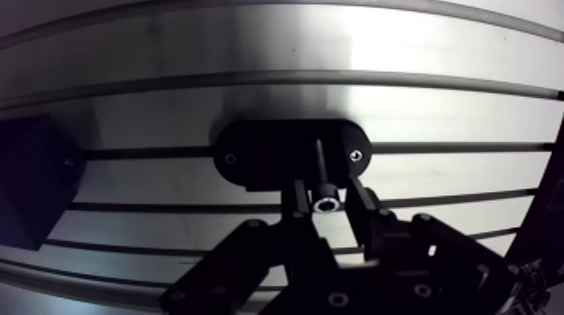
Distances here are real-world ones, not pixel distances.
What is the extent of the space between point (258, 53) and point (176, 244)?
17.3 cm

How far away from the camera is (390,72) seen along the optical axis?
0.193 meters

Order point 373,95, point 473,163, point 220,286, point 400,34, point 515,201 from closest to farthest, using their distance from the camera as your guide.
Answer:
point 220,286
point 400,34
point 373,95
point 473,163
point 515,201

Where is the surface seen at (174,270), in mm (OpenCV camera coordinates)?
(-89, 102, 279)

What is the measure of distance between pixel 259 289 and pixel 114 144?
0.620ft

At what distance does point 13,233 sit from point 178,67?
165 mm

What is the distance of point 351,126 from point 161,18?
13.5cm

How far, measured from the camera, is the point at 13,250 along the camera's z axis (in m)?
0.283

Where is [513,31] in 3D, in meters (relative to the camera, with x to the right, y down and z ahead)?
(0.172, -0.092, 0.166)

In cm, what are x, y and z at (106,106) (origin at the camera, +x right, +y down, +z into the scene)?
(-11.2, -3.7, 19.9)

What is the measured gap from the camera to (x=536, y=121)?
200 millimetres

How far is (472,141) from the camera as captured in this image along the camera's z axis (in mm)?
210

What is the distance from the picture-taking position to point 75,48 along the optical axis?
176 millimetres

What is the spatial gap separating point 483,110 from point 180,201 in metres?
0.238

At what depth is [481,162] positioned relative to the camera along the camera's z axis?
220mm

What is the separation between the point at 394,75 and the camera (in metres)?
0.194

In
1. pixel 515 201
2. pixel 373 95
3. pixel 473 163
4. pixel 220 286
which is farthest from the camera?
pixel 515 201

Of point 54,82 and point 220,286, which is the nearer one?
point 220,286

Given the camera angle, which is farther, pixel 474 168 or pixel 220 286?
pixel 474 168

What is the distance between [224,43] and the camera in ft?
0.588

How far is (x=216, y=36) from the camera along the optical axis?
177mm

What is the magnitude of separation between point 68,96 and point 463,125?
289mm

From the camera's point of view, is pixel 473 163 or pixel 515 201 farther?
pixel 515 201
